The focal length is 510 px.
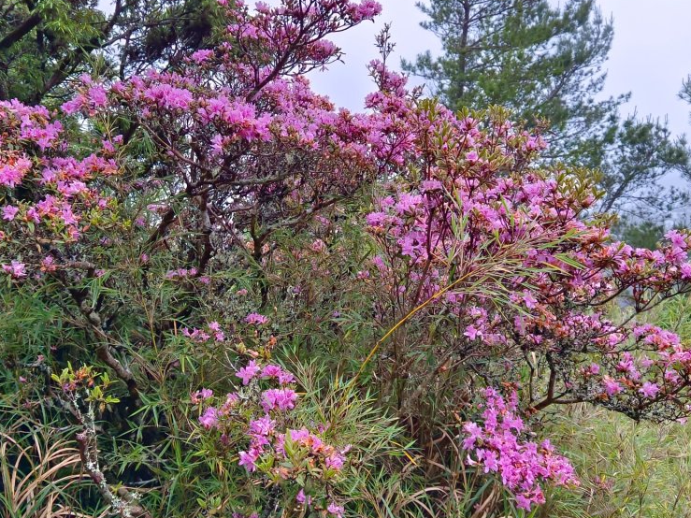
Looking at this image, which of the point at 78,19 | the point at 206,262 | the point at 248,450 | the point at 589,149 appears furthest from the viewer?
the point at 589,149

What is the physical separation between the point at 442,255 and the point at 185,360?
1.07 metres

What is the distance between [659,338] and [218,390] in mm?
1698

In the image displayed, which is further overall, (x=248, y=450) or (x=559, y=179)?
(x=559, y=179)

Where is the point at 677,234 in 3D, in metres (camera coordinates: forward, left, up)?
(1.93, -1.22, 0.09)

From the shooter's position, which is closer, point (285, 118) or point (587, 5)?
point (285, 118)

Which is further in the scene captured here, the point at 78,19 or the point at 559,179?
the point at 78,19

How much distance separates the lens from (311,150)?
2209 millimetres

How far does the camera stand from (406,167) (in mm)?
2482

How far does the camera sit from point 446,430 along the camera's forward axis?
6.78 feet

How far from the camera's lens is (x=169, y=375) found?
194 cm

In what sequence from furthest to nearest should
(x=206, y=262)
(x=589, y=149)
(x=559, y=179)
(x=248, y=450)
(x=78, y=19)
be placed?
(x=589, y=149) → (x=78, y=19) → (x=206, y=262) → (x=559, y=179) → (x=248, y=450)

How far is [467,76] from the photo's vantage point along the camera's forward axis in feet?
42.4

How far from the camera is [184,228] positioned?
2237 millimetres

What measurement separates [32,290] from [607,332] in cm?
218

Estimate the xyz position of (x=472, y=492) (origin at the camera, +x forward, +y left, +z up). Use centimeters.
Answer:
(205, -50, -92)

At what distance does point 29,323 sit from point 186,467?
0.84 meters

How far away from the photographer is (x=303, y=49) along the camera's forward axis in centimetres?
252

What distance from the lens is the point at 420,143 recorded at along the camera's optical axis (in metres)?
1.89

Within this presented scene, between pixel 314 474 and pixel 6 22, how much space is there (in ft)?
14.7

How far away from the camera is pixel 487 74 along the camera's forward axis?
12940 millimetres

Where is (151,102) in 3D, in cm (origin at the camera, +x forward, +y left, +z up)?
(185, 72, 58)

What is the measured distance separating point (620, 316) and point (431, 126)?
3.75 m
